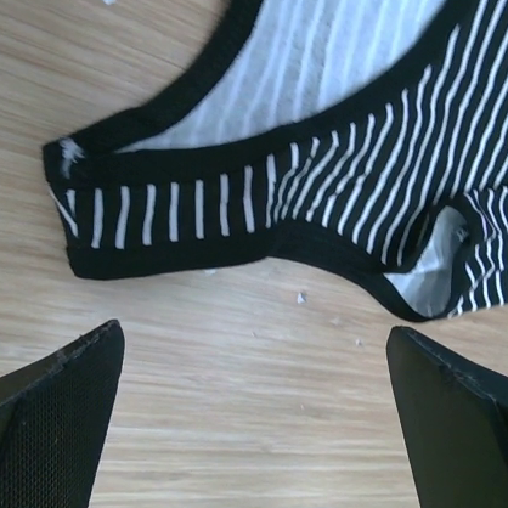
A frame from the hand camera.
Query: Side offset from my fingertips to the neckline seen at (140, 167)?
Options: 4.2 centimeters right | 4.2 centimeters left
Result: 4.2 centimeters left
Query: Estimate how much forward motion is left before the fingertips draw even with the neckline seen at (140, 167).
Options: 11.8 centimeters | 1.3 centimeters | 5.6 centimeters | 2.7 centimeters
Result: 5.6 centimeters
